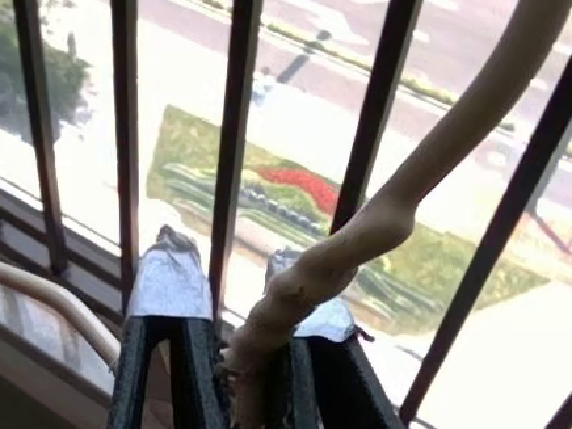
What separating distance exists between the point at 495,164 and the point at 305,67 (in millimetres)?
188

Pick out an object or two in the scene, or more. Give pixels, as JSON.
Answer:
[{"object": "hanger", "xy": [450, 127]}]

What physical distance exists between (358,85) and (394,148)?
0.06 meters

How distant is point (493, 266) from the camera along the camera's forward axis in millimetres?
802

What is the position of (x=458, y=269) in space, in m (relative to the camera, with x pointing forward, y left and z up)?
(0.838, -0.162, -0.055)

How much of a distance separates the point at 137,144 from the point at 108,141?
8.5 cm

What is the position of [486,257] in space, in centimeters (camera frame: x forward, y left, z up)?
(79.3, -17.7, -4.2)

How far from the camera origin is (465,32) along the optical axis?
0.69m

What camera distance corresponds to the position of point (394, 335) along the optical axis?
95.1 cm

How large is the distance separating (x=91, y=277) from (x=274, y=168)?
0.40m

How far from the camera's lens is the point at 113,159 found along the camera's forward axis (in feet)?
3.46

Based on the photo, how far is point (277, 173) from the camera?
35.64 inches

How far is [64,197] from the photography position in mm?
1176

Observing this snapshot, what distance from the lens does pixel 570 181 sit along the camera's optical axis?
28.09 inches

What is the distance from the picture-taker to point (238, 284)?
3.417 feet
